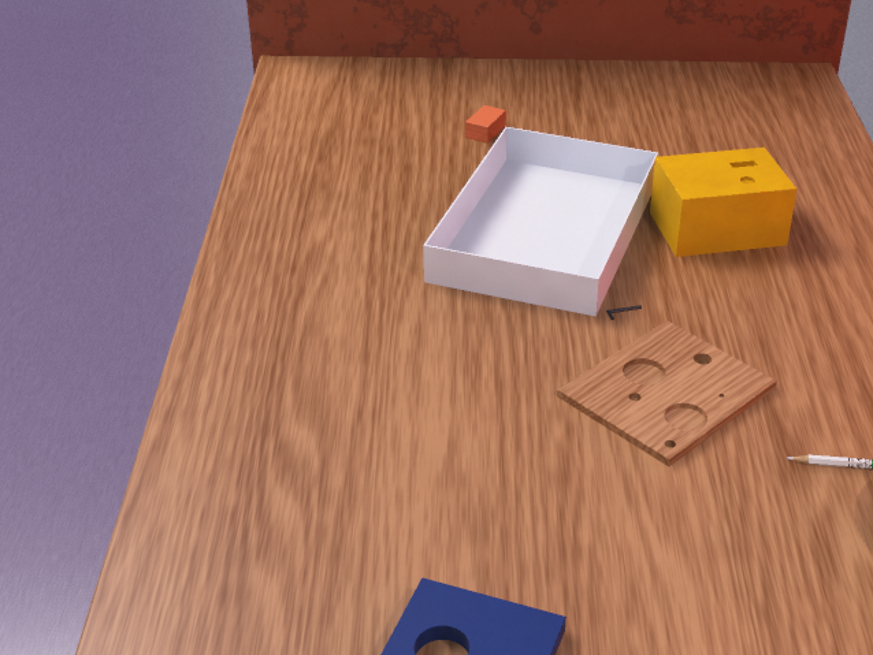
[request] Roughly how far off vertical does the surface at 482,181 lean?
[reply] ~1°.
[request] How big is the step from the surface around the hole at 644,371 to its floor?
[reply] ~0.006 m.
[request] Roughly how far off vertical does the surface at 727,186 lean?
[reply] ~90°.
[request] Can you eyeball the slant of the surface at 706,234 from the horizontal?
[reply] ~90°.
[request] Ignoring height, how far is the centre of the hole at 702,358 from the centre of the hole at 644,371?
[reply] ~0.059 m.
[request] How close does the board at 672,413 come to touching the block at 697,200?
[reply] ~0.125 m.
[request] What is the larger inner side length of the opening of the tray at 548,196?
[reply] ~0.261 m.
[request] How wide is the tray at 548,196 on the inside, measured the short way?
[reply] ~0.173 m.
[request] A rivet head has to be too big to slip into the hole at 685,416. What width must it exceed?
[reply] ~0.038 m.
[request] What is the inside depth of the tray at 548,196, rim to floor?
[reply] ~0.042 m.
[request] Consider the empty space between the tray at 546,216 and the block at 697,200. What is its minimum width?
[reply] ~0.007 m.
